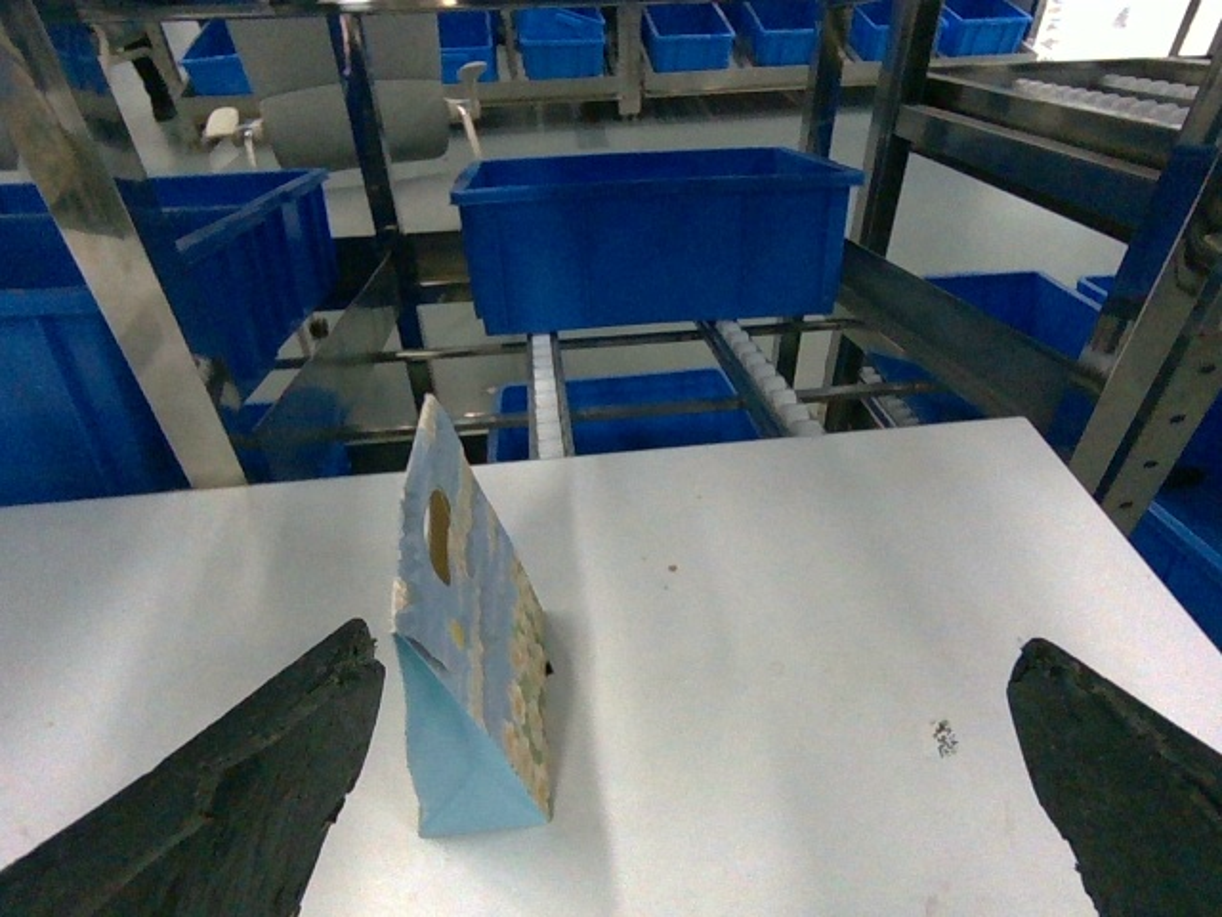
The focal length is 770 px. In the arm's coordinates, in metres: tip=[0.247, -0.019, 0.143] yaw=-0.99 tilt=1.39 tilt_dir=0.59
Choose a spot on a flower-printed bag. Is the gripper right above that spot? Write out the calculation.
Flower-printed bag: pixel (468, 616)
Spot straight below the gripper: below the picture
Error right in the picture ≈ -0.075 m
Error up in the picture ≈ 0.125 m
Picture right, in the arm's axes = (cos(yaw), sin(yaw)) = (cos(-0.99), sin(-0.99)) = (0.549, -0.836)
Picture up, in the arm's axes = (-sin(yaw), cos(yaw)) = (0.836, 0.549)
Move = error right * picture right + error up * picture up = -0.075 * (0.549, -0.836) + 0.125 * (0.836, 0.549) = (0.063, 0.131) m
Target = tip + move = (0.247, -0.019) + (0.063, 0.131) = (0.310, 0.112) m
Length of the move = sqrt(0.063^2 + 0.131^2) = 0.145 m
Lined up (within 0.02 m)? 0.145 >= 0.02, so no
